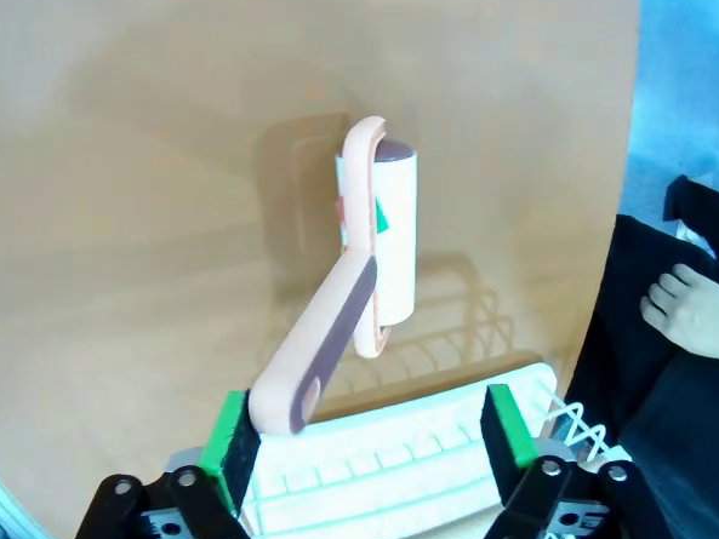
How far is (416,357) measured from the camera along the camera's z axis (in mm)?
338

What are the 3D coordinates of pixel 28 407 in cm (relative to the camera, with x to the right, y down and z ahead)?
(-25.0, 10.2, 25.3)

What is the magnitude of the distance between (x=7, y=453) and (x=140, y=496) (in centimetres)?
31.4

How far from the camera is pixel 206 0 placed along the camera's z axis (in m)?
0.19

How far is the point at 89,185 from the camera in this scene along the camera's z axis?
209mm

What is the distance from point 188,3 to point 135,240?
13.5 centimetres

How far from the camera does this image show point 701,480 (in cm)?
33.9

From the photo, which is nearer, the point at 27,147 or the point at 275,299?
the point at 27,147

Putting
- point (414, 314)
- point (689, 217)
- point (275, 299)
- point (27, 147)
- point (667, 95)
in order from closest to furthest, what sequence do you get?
point (27, 147)
point (275, 299)
point (414, 314)
point (667, 95)
point (689, 217)

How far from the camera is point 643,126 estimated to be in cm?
129.6

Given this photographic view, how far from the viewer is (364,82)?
9.11 inches

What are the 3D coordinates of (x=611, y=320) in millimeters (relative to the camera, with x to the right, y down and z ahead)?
(323, 64, 499)

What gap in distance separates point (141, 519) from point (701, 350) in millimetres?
525

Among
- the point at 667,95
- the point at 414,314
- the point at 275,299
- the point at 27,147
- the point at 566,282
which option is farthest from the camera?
the point at 667,95

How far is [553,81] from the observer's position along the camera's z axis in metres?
0.26

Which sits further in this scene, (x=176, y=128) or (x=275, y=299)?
(x=275, y=299)

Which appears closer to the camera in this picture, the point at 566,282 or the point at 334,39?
the point at 334,39

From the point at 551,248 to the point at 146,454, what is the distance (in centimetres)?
36.7

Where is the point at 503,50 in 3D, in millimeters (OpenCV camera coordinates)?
(90, -139, 244)

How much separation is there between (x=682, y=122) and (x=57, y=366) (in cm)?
196.2

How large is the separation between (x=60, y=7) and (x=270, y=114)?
13.6cm

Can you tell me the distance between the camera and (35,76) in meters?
0.17

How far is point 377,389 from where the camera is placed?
1.122ft
